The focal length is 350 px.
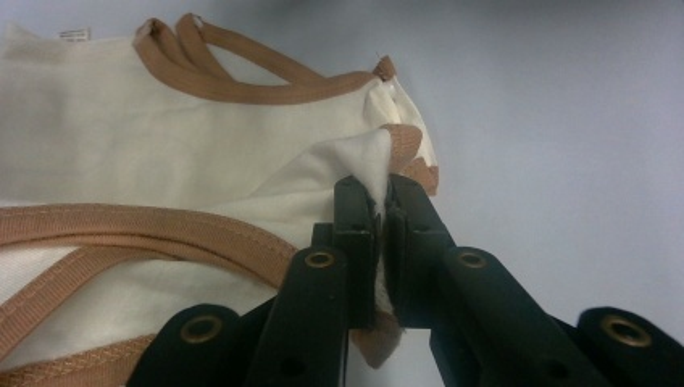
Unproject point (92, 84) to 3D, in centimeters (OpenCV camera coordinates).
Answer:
(-14.2, -6.2, 19.7)

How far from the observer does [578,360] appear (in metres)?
0.048

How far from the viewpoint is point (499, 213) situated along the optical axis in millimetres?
149

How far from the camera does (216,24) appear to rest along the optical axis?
198 mm

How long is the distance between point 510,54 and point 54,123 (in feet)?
0.801

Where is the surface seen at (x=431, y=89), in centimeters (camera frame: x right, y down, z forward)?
(4.3, -5.0, 16.9)

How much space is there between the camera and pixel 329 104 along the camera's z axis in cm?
17.3

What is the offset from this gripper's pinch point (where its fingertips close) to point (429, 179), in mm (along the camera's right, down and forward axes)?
(29, -14, 40)

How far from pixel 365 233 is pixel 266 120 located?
0.375ft

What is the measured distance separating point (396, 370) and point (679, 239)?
0.399 feet

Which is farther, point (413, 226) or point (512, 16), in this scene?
point (512, 16)

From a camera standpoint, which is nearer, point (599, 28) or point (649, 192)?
point (649, 192)

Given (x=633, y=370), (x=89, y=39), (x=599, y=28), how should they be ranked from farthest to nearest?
(x=89, y=39) > (x=599, y=28) > (x=633, y=370)

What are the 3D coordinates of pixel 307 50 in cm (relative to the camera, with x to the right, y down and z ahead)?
(-1.8, -7.5, 18.4)

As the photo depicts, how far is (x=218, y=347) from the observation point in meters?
0.054

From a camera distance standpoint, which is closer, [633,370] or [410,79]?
[633,370]

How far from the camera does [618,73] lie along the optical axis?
0.520 ft

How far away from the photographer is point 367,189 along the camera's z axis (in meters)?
0.106

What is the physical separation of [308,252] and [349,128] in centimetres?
10.3

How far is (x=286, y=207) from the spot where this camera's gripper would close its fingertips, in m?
0.041

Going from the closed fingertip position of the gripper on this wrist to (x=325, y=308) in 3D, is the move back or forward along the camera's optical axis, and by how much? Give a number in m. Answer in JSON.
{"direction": "back", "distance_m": 0.054}

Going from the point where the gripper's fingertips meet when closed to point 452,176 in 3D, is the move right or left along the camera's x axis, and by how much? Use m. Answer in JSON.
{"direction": "right", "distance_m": 0.039}

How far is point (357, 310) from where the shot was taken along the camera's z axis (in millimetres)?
80

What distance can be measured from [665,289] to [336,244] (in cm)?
13.6

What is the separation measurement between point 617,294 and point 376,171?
4.27 inches

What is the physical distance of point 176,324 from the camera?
0.058m

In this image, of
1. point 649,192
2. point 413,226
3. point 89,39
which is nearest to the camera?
point 413,226
